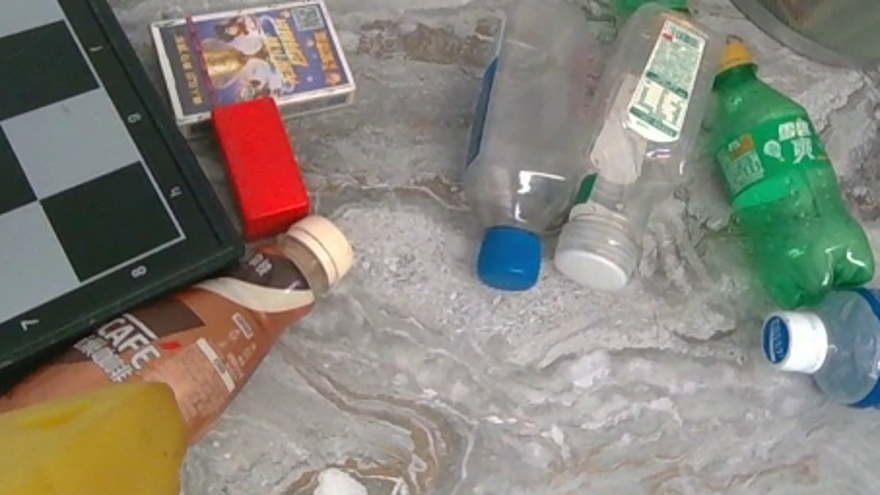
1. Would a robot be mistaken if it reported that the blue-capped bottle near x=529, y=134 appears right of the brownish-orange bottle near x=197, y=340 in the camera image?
no
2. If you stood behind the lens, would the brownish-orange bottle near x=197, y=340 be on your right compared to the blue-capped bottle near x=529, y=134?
no
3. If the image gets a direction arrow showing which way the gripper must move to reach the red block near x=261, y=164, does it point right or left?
left
